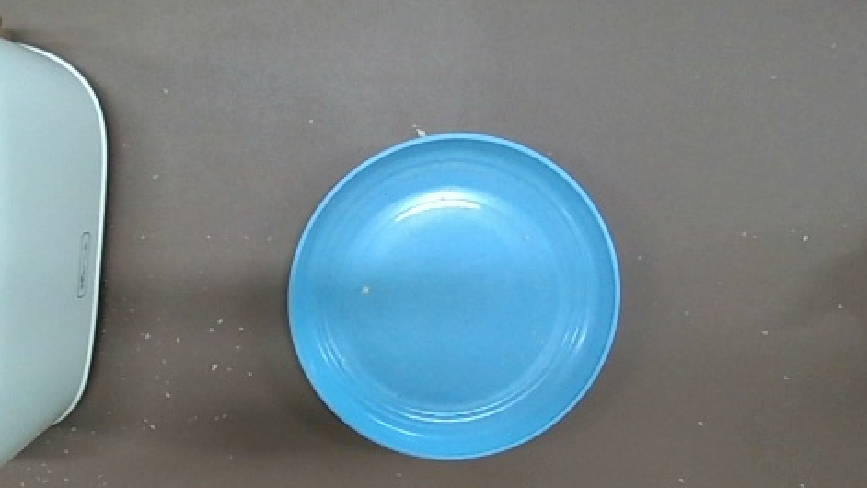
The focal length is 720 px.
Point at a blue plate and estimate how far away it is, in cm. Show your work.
Pixel: (457, 293)
Edge pixels: (289, 297), (619, 297)
Span in pixels = 619 − 289 = 330 px
Real span ≈ 19.7 cm
Depth = focal length × real span ÷ span in pixels = 720 × 19.7 ÷ 330 = 43.0 cm
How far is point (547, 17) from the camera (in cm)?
41.9
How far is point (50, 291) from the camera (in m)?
0.360
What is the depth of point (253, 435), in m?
0.470
